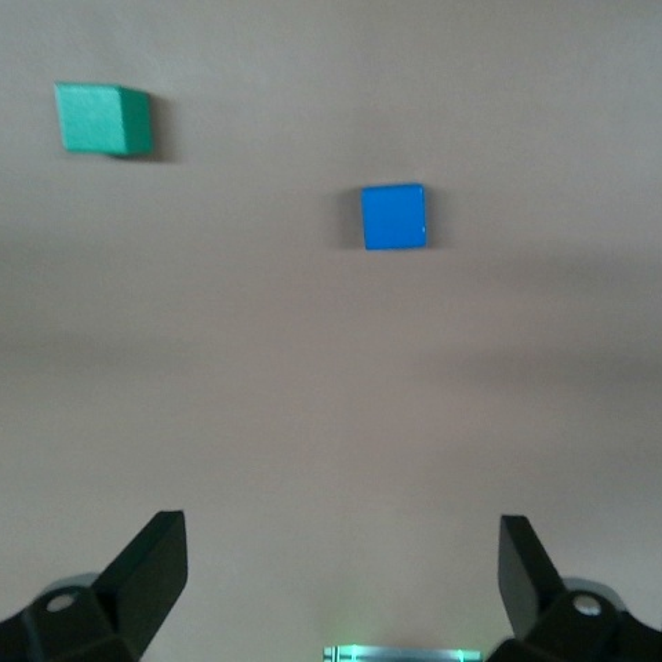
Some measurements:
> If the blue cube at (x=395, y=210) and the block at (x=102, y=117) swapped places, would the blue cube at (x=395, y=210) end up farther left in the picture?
Yes
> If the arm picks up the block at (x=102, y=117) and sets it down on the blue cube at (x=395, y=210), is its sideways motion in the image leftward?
No
